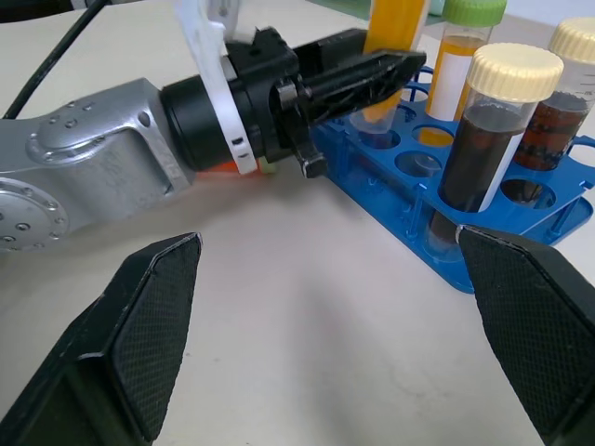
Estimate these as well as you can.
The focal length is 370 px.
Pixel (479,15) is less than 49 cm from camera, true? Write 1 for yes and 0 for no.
1
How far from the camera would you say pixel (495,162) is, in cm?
17.5 cm
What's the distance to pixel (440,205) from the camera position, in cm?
20.1 cm
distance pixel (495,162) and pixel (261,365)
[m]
0.148 m
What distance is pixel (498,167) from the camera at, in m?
0.178 m
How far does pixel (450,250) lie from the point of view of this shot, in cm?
21.6 cm
